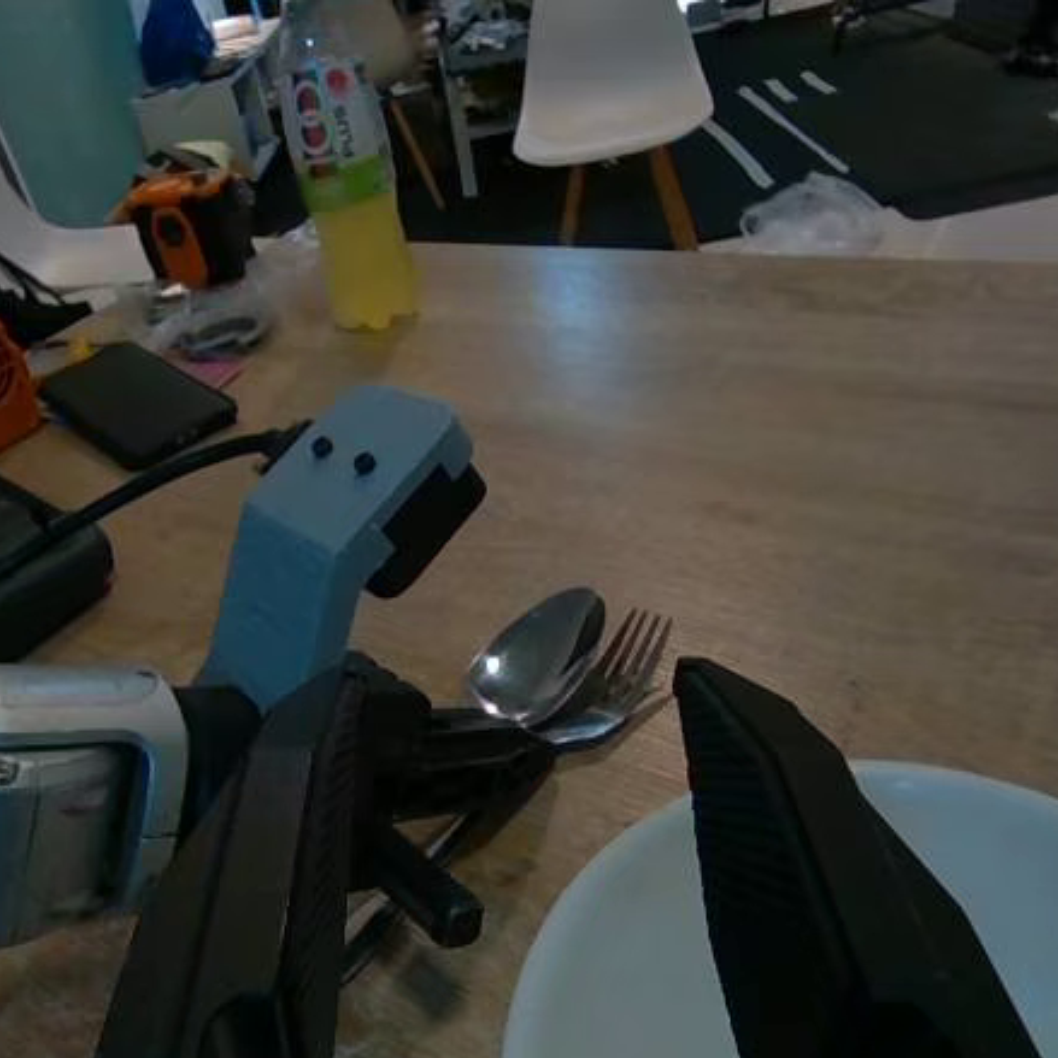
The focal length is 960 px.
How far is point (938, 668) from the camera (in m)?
0.29
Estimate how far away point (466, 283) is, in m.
0.64
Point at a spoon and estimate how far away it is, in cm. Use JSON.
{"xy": [533, 668], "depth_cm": 31.1}
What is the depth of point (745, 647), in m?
0.31
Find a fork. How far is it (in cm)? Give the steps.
Position in the image: (618, 685)
Edge pixels: (593, 668), (641, 705)
Apparent size = √((641 - 593)² + (705 - 668)²) = 61 px
Actual size ≈ 2.1 cm
Distance = focal length · actual size / apparent size = 960 · 2.1 / 61 = 33.0 cm
